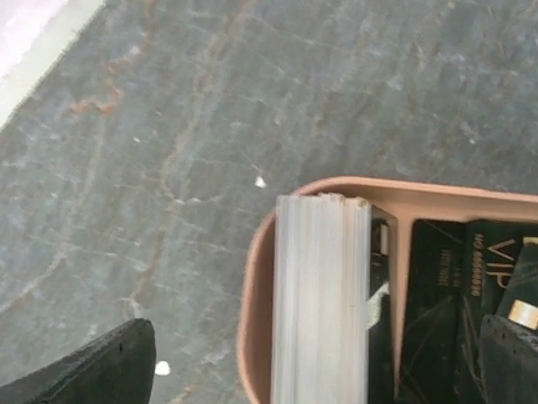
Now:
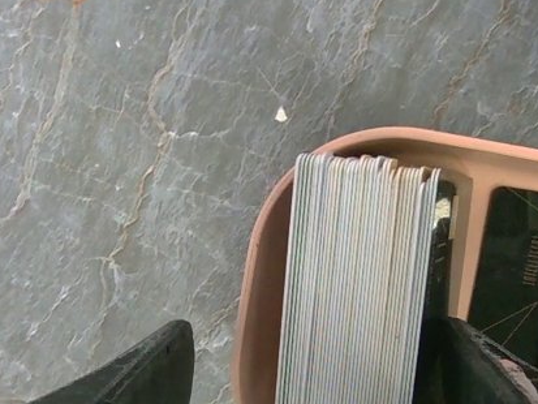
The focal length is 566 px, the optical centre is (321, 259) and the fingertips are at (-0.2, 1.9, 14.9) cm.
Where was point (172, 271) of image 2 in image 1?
[181, 304]
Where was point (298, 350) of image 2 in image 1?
[286, 334]
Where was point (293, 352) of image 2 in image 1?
[282, 336]
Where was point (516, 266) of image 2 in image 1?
[434, 273]
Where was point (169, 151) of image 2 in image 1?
[177, 214]
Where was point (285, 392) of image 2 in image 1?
[279, 367]
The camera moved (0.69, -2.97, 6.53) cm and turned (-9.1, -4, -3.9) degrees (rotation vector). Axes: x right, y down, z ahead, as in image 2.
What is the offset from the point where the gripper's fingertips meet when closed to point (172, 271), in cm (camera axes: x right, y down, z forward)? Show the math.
Match in image 1: (181, 304)
Lens distortion: small
With the camera's turn undone = (181, 304) rotated by (9.1, 4, 3.9) degrees = (223, 206)
Disparity in y = 206 - 271 = -65 px
Pixels from centre = 206 - 259 = -53 px
Depth = (focal length × move down - pixels from centre × move ahead) / disparity = (566 × (-2.97) - (-53) × 6.53) / (-65) = (-1681.02 - (-346.09)) / (-65) = -1334.93 / (-65) = 20.5 cm
Right of the camera = (x - centre x) × depth / focal length = (172 - 321) × 20.5 / 566 = -5.4 cm
Down from the camera = (y - centre y) × depth / focal length = (271 - 259) × 20.5 / 566 = 0.4 cm
Offset = (right, down, depth) - fingertips = (-5.4, 0.4, 20.5) - (-0.2, 1.9, 14.9) = (-5.2, -1.5, 5.6) cm
If I closed now, would that point be between the fingertips? no
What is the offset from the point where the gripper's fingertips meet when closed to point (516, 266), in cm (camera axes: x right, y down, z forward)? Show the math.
Match in image 1: (434, 273)
Lens distortion: small
With the camera's turn undone = (434, 273) rotated by (9.1, 4, 3.9) degrees = (479, 191)
Disparity in y = 191 - 266 = -75 px
Pixels from centre = 191 - 259 = -68 px
Depth = (focal length × move down - pixels from centre × move ahead) / disparity = (566 × (-2.97) - (-68) × 6.53) / (-75) = (-1681.02 - (-444.04)) / (-75) = -1236.98 / (-75) = 16.5 cm
Right of the camera = (x - centre x) × depth / focal length = (516 - 321) × 16.5 / 566 = 5.7 cm
Down from the camera = (y - centre y) × depth / focal length = (266 - 259) × 16.5 / 566 = 0.2 cm
Offset = (right, down, depth) - fingertips = (5.7, 0.2, 16.5) - (-0.2, 1.9, 14.9) = (5.9, -1.7, 1.6) cm
If I closed now, would that point be between the fingertips? no
